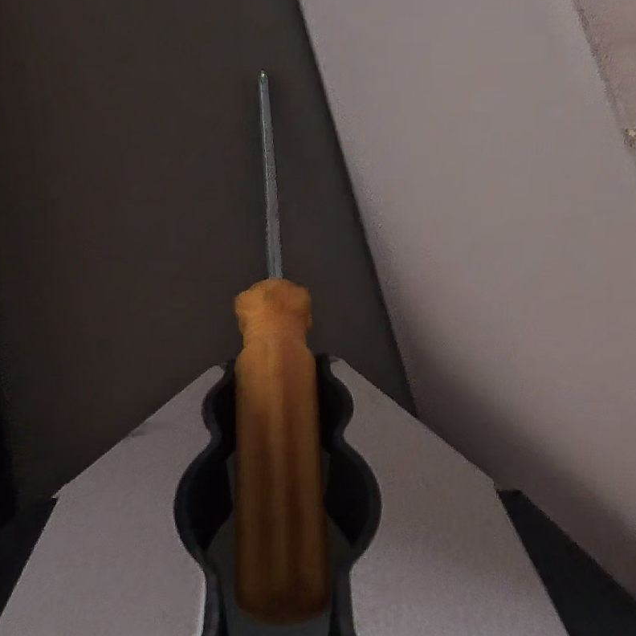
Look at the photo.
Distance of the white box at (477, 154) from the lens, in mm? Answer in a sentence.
In this image, the depth of the white box at (477, 154) is roughly 122 mm.
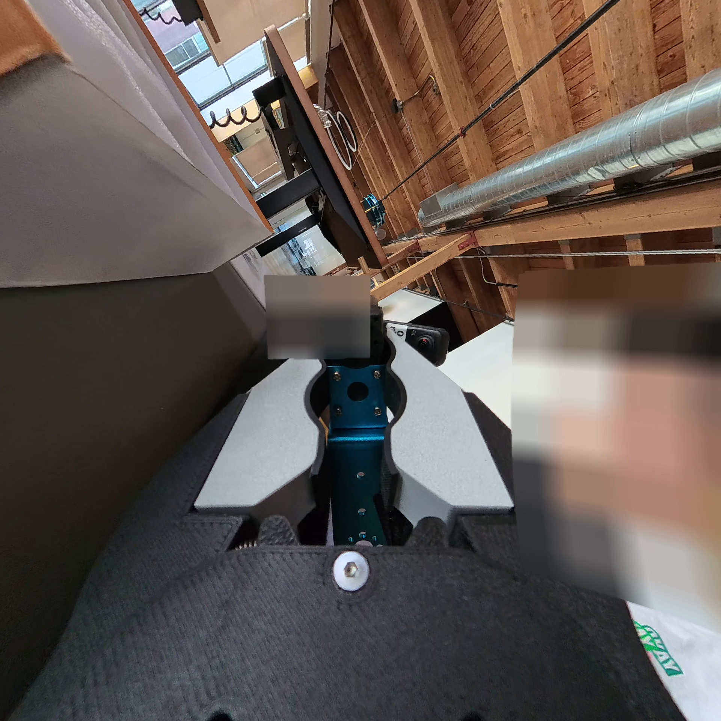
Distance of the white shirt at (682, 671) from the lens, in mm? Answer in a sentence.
In this image, the depth of the white shirt at (682, 671) is roughly 228 mm.
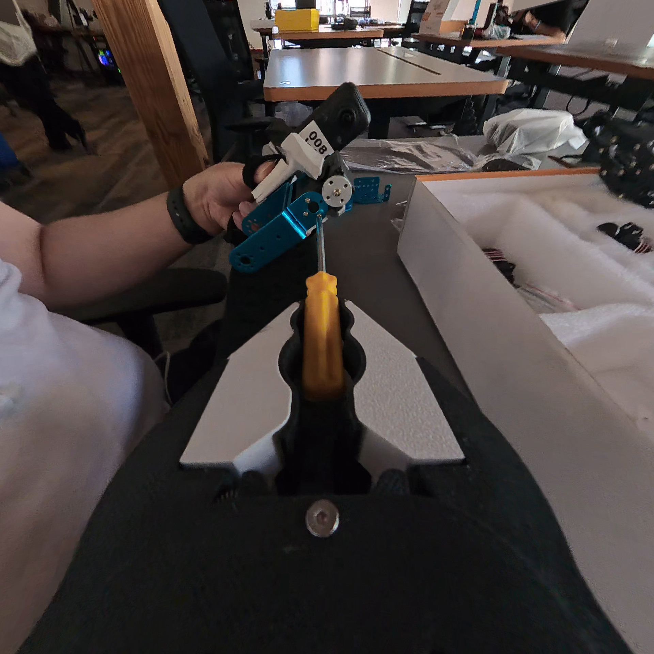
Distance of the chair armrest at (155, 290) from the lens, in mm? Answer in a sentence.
In this image, the depth of the chair armrest at (155, 290) is roughly 425 mm.
